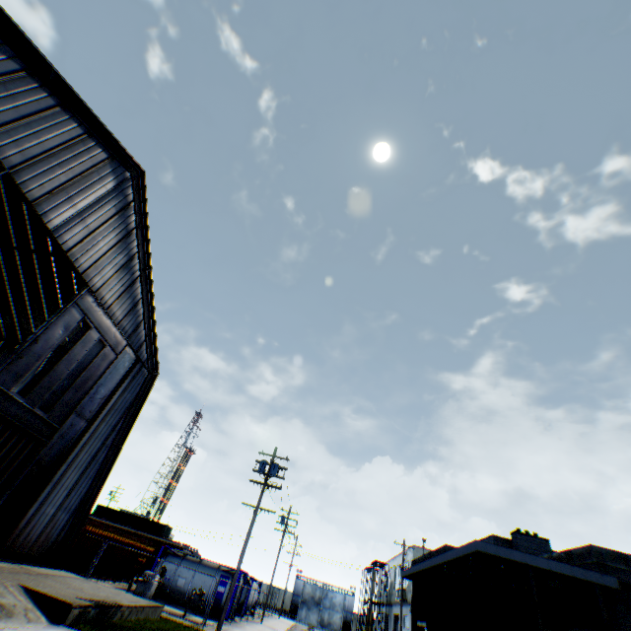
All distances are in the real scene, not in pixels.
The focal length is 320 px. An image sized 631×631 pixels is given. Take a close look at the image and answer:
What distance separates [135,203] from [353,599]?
74.5 metres

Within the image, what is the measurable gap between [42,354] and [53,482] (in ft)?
23.0

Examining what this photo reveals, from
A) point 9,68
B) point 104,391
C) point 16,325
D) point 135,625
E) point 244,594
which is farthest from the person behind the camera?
point 244,594

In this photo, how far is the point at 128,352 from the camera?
63.6 feet

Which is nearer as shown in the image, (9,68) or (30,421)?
(9,68)

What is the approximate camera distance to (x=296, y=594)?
5959cm

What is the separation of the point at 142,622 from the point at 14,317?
2205 centimetres

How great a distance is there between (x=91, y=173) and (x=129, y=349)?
9946 mm

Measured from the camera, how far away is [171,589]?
2389 centimetres

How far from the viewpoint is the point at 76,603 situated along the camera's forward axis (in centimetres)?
1024

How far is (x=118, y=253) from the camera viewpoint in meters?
17.4

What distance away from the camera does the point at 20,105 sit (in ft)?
38.4

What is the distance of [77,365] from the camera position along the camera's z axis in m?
16.0

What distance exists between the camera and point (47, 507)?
621 inches

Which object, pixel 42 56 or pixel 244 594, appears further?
pixel 244 594

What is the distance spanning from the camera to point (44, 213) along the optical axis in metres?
13.2

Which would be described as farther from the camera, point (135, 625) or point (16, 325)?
point (16, 325)

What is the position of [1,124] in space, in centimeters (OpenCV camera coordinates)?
(-1120, -680, 1125)

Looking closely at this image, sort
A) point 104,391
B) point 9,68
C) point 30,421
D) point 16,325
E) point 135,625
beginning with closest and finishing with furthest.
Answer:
1. point 9,68
2. point 135,625
3. point 30,421
4. point 104,391
5. point 16,325

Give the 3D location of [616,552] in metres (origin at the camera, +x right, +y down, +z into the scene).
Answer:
(13.37, 10.52, 14.00)

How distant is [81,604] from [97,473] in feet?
31.2

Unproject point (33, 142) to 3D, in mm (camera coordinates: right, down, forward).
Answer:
(-11038, -6761, 12328)

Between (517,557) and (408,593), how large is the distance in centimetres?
2976
